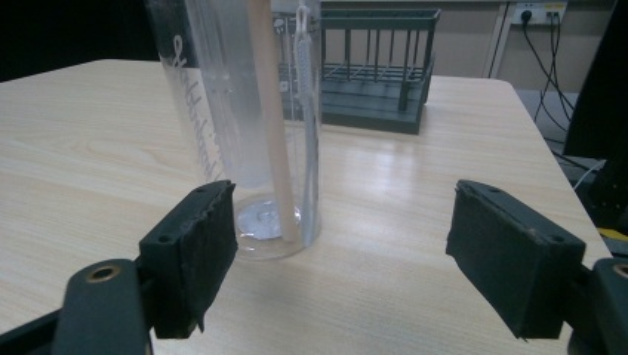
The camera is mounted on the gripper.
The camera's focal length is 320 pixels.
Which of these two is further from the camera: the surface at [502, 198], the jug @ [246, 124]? The jug @ [246, 124]
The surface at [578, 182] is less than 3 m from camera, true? Yes
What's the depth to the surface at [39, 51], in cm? 102.2 cm
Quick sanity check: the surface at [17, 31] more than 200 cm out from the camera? No
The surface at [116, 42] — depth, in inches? 51.5 in
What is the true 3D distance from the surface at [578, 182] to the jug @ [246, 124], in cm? 152.7 cm
